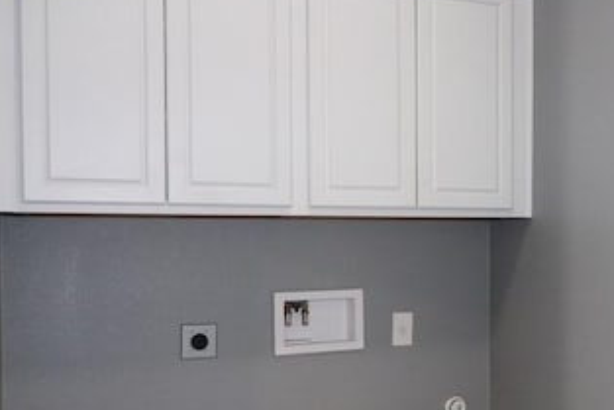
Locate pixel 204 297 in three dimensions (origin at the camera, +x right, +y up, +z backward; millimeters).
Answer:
(-348, -328, -2375)

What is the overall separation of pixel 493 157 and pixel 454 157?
6.1 inches

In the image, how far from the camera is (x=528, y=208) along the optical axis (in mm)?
2329

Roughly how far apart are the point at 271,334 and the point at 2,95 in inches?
44.0

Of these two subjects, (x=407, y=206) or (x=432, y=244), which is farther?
(x=432, y=244)

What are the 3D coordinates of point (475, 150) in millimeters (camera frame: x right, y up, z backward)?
(594, 192, -2288)

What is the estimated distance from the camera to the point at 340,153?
217cm

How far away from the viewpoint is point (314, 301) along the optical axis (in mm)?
2482

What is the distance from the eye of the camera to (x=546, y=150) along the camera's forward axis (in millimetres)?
2260

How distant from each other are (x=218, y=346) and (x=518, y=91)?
55.3 inches

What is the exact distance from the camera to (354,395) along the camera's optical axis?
8.16 ft

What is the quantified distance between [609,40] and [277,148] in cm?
107

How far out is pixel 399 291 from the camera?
256 centimetres

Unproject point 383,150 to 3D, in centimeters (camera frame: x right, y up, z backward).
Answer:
(26, 18, -220)

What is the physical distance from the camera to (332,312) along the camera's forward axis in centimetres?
251

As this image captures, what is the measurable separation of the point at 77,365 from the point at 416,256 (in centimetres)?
127

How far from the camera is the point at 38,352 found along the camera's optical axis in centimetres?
224

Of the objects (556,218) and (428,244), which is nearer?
(556,218)

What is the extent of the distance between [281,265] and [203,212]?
19.0 inches

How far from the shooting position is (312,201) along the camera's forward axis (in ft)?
7.00
